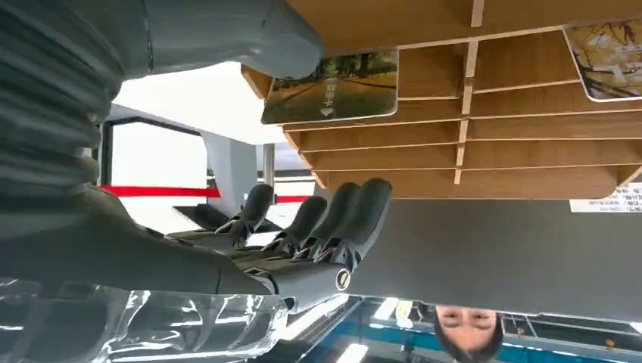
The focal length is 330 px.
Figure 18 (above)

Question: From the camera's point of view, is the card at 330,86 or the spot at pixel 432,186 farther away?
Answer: The more distant is the spot at pixel 432,186.

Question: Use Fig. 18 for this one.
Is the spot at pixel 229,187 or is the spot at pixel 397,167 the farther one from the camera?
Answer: My answer is the spot at pixel 229,187.

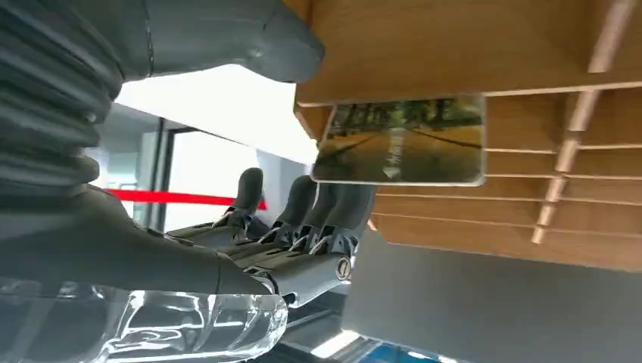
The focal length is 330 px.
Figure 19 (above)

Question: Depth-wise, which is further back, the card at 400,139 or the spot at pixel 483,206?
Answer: The spot at pixel 483,206 is farther.

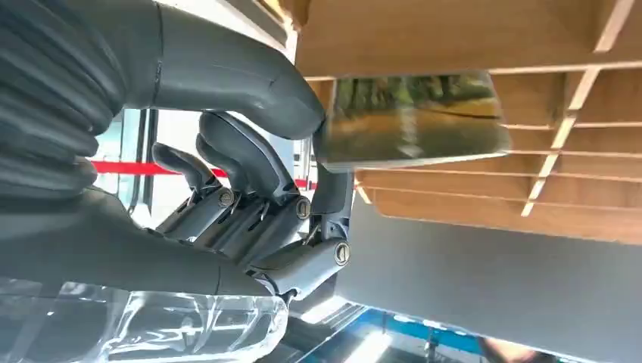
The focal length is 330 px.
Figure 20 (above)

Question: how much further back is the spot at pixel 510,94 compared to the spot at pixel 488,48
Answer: by 2.7 cm

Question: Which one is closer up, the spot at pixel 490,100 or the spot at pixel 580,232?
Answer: The spot at pixel 490,100 is in front.

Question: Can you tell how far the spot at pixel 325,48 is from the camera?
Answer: About 13.1 cm from the camera.

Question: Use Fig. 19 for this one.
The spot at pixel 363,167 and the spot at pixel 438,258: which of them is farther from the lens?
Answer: The spot at pixel 438,258 is the farther one.

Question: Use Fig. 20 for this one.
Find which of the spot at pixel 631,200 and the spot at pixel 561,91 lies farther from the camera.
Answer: The spot at pixel 631,200, I'd say.

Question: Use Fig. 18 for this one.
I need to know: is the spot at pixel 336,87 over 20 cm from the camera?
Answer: no

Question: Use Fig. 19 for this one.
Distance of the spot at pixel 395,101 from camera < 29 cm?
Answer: yes

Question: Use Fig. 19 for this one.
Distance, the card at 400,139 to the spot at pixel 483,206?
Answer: The distance is about 10.6 cm.

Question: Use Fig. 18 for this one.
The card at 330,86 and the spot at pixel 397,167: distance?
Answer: Estimated: 10.3 cm.

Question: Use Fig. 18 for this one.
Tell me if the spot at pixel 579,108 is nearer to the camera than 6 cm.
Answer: no

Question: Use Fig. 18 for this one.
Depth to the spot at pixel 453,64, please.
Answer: Estimated at 15.9 cm.

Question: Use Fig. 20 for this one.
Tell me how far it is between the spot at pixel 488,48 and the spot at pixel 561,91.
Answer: Around 4.4 cm.

